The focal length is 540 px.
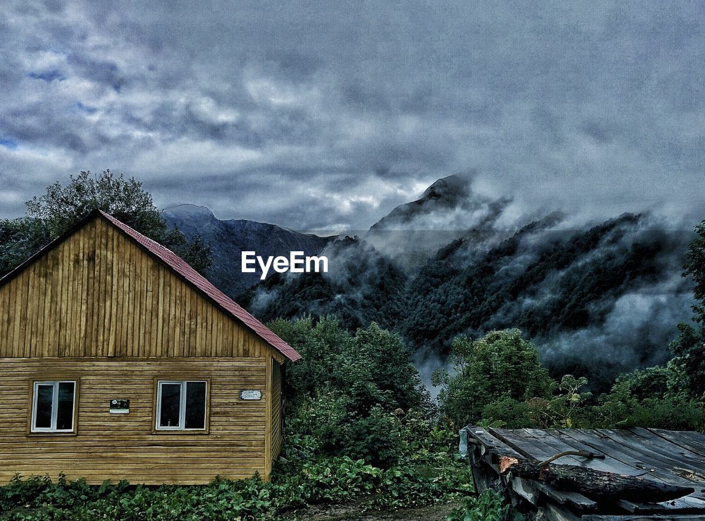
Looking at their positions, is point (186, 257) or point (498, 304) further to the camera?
point (498, 304)

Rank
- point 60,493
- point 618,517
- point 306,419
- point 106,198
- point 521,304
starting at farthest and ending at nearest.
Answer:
point 521,304 > point 106,198 > point 306,419 > point 60,493 > point 618,517

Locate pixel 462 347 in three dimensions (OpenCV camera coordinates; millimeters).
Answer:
(5024, 3989, 25069)

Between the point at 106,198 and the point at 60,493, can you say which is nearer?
the point at 60,493

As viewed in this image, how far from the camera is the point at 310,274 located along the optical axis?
77.6 meters

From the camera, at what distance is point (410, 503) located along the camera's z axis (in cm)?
1184

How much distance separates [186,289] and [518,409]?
8.93m

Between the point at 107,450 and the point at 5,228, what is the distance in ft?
89.6

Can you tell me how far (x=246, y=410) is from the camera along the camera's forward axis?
43.1 ft

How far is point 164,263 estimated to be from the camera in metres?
13.3

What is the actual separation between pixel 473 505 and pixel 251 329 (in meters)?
7.53

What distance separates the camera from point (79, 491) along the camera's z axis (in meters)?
12.6

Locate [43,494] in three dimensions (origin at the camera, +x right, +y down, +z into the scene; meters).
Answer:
(-7.15, 5.42, 12.37)

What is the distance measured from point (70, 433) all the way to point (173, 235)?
2485 centimetres

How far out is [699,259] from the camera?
22.7 metres

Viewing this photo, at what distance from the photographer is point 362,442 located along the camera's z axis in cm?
1429

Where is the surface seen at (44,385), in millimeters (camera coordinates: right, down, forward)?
(-7568, 3072, 13159)

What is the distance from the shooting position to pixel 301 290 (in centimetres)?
7470

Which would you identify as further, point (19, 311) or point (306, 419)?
point (306, 419)

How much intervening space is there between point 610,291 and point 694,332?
165 ft

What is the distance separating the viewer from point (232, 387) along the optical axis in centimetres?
1318

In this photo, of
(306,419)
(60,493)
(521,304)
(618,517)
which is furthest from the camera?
(521,304)

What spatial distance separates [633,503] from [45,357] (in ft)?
43.9
